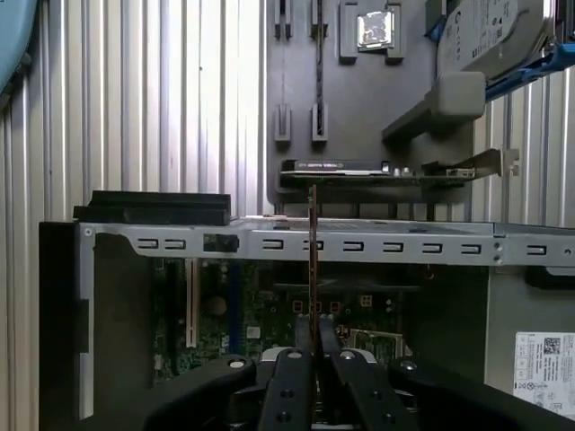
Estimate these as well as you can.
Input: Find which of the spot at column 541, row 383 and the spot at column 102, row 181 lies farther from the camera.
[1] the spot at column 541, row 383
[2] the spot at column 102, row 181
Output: [2] the spot at column 102, row 181
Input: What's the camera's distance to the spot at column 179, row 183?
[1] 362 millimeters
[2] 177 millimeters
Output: [1] 362 millimeters
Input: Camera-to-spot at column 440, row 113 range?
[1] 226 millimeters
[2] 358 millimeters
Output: [1] 226 millimeters
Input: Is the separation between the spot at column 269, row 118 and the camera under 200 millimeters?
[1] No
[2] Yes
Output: [1] No
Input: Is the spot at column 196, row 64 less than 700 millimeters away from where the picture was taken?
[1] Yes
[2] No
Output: [1] Yes
